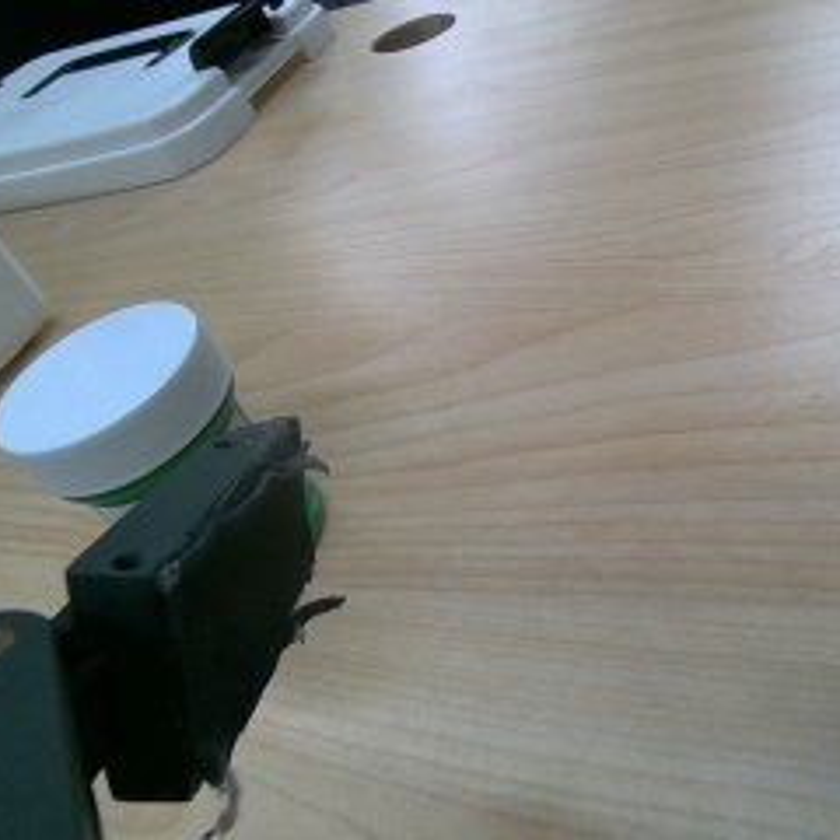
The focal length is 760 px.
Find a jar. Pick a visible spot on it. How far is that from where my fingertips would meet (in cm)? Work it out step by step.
Where the fingertips would meet: at (590, 463), depth ≈ 11.2 cm
Jar: at (120, 411), depth ≈ 12.7 cm
Forward = object depth − fingertip depth = 12.7 − 11.2 = 1.5 cm
Right of the fingertips ≈ -7.7 cm
Down from the fingertips ≈ -0.8 cm
Straight-line distance = √(forward² + right² + down²) = √(1.5² + (-7.7)² + (-0.8)²) = 7.9 cm
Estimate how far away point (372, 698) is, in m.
0.137
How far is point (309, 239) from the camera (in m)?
0.273
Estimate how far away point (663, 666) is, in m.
0.127
